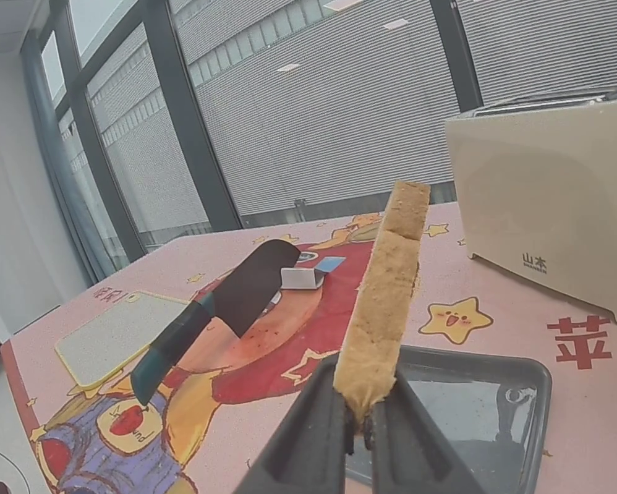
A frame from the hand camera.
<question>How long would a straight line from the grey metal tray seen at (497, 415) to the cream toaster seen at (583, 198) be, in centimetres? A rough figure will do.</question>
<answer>about 15 centimetres</answer>
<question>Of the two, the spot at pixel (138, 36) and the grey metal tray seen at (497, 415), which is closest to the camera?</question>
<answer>the grey metal tray seen at (497, 415)</answer>
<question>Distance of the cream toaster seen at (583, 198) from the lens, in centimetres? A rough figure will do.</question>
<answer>about 17 centimetres</answer>
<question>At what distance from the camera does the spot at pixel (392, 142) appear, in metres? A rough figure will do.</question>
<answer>about 1.25 metres</answer>
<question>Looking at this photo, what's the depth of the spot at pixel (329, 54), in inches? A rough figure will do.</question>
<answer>about 47 inches</answer>
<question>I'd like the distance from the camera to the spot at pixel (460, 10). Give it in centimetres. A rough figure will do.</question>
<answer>about 84 centimetres</answer>
